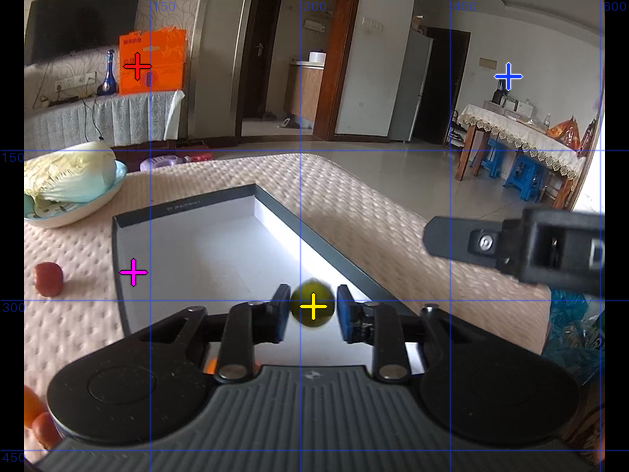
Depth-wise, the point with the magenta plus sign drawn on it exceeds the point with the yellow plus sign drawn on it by 9 cm.
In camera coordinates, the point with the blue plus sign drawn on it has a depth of 268 cm.
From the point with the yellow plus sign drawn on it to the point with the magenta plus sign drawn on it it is 19 cm.
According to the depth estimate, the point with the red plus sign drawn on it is 109 cm from the camera.
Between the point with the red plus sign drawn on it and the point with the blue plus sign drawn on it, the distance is 432 cm.
